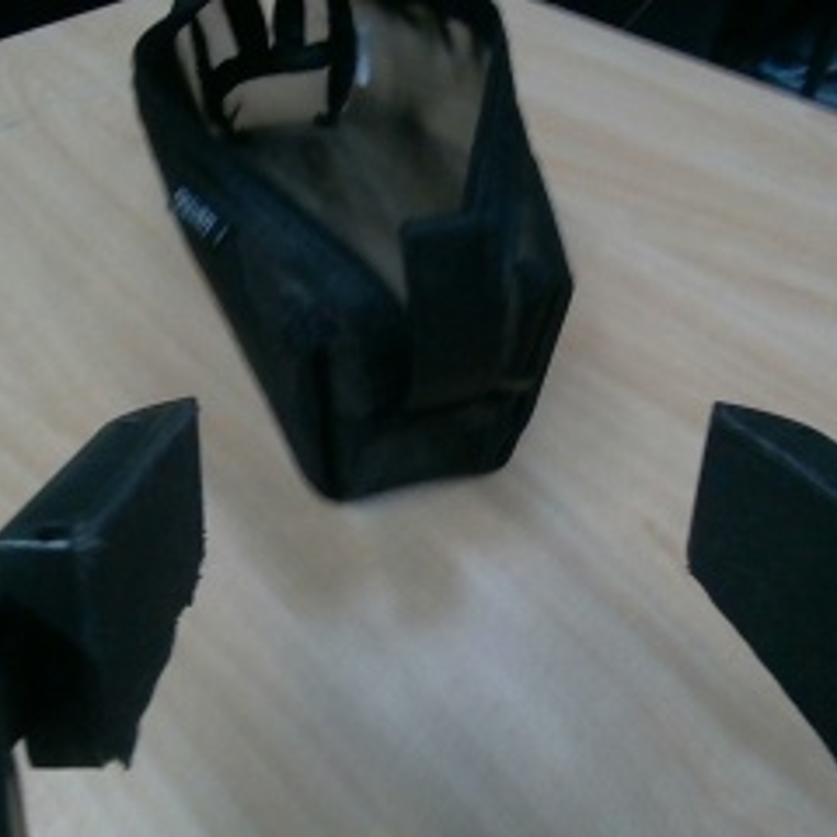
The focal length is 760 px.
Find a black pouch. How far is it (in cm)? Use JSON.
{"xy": [333, 120], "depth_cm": 32.5}
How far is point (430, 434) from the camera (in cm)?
18.4
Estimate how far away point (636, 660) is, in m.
0.172
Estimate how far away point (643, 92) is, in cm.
35.1
